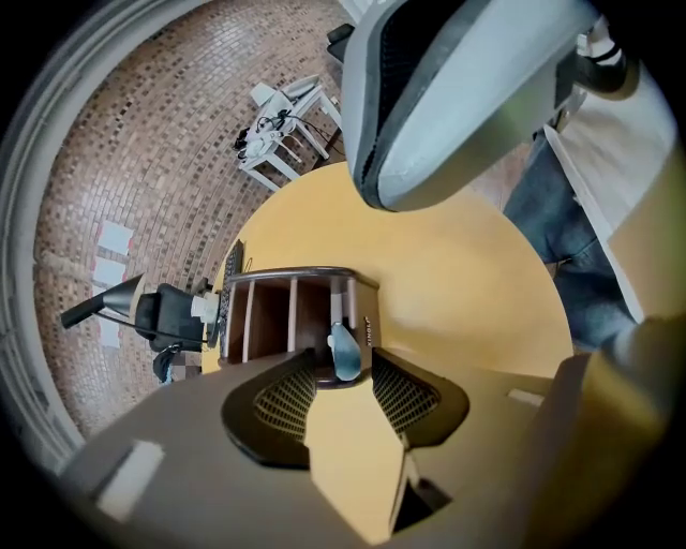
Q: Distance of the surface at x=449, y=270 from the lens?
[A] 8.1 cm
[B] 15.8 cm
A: [B]
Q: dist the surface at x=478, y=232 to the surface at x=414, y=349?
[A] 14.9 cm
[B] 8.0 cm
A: [A]
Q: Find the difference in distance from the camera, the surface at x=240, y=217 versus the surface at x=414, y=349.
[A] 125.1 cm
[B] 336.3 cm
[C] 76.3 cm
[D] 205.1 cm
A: [A]
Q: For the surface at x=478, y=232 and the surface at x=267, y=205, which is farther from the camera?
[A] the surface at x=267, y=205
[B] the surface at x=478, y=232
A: [A]
